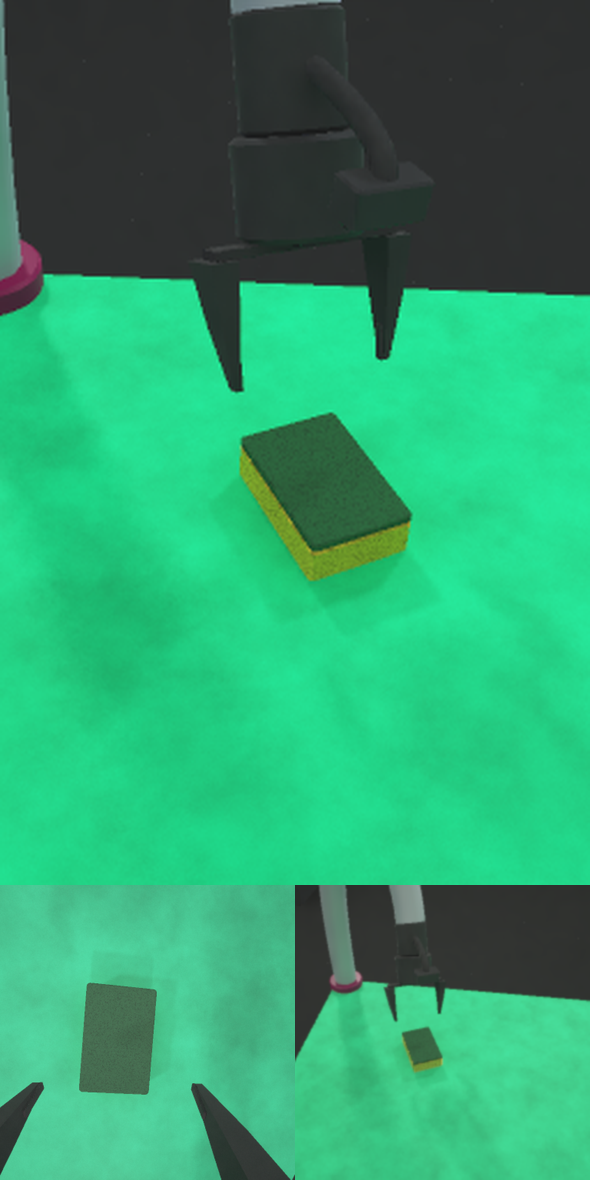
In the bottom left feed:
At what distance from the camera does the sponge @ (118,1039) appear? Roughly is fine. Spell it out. seven inches
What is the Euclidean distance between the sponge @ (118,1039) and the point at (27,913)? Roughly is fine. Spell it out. seven inches
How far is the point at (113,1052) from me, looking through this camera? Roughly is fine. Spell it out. seven inches
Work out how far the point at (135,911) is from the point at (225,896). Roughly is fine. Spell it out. four inches
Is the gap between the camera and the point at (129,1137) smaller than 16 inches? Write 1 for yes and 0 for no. 1
